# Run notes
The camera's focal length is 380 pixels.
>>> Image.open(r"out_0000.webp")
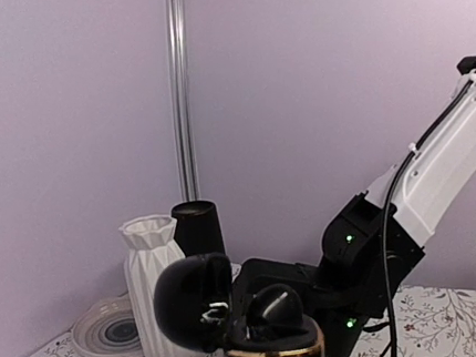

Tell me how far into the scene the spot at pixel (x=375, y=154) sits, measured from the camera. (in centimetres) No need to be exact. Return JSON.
{"estimate_cm": 70}
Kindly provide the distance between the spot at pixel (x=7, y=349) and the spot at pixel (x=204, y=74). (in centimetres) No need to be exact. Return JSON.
{"estimate_cm": 70}
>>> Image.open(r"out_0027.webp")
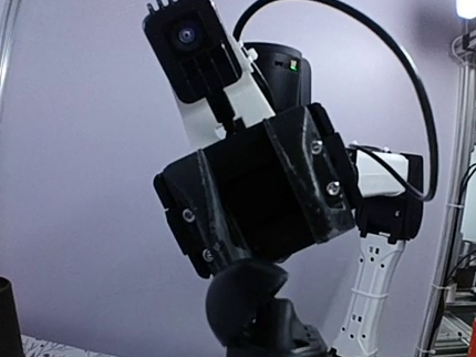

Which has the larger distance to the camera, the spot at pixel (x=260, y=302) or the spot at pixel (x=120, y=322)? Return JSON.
{"estimate": "spot at pixel (x=120, y=322)"}
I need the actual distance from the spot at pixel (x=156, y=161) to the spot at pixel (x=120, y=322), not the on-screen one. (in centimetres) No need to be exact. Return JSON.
{"estimate_cm": 35}
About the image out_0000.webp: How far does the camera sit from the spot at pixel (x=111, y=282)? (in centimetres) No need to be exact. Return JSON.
{"estimate_cm": 73}
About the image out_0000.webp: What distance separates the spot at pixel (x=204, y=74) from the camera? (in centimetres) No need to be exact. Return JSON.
{"estimate_cm": 86}
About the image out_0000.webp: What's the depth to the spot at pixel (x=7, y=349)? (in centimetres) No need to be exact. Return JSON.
{"estimate_cm": 52}
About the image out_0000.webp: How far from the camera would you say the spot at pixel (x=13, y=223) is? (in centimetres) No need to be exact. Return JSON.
{"estimate_cm": 55}
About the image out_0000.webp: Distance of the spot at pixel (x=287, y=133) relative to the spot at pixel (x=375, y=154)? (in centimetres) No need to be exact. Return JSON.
{"estimate_cm": 19}
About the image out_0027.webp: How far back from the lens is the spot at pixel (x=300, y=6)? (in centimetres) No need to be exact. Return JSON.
{"estimate_cm": 70}
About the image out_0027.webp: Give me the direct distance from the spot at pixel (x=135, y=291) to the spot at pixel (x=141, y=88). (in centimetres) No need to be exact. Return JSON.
{"estimate_cm": 41}
